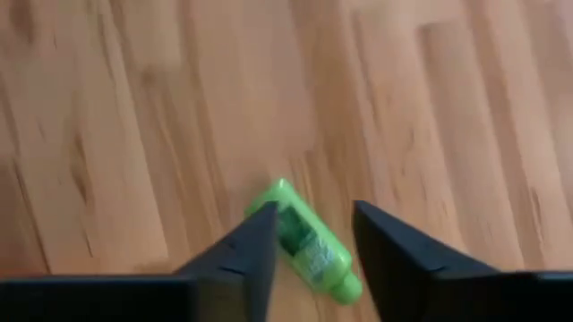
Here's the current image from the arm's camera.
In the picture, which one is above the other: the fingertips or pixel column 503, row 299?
the fingertips

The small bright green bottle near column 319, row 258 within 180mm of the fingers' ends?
yep

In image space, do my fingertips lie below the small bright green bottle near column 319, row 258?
nope

